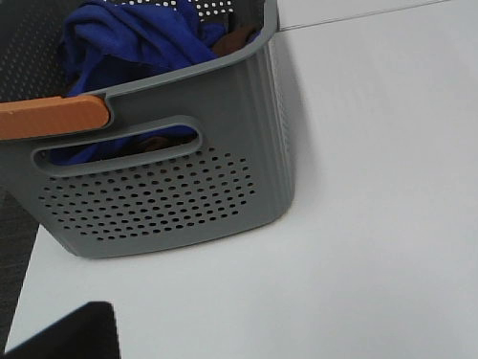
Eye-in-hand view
Input: In this photo, with respect to the grey perforated basket seen at (x=163, y=197), does the orange handle seen at (x=54, y=115) appear left or right?
1. right
2. left
Output: 2
Input: The grey perforated basket seen at (x=163, y=197) remains still. In the picture, must the orange handle seen at (x=54, y=115) travel down or up to get to it?
1. down
2. up
Output: 1
Input: So if the arm pushes the gripper 14 inches forward, do the fingertips end up past the orange handle seen at (x=54, y=115) or not?
1. No
2. Yes
Output: 2
